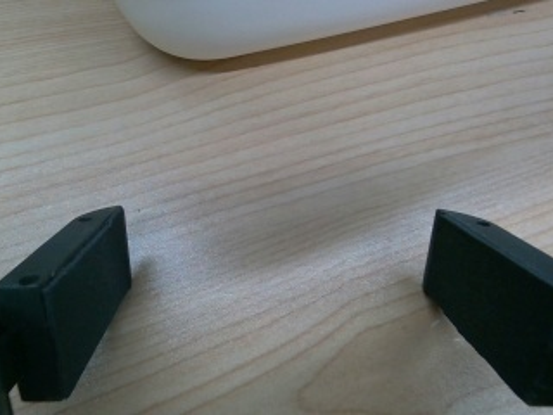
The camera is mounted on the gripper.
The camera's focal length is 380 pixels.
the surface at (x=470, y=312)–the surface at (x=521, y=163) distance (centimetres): 7.4
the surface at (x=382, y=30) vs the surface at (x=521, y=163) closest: surface at (x=521, y=163)
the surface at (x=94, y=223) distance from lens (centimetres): 7.7
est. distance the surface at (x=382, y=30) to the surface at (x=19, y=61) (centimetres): 14.5
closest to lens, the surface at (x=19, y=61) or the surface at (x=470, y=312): surface at (x=470, y=312)
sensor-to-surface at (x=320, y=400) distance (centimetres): 9.3
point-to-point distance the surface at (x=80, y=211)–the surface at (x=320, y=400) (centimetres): 8.6
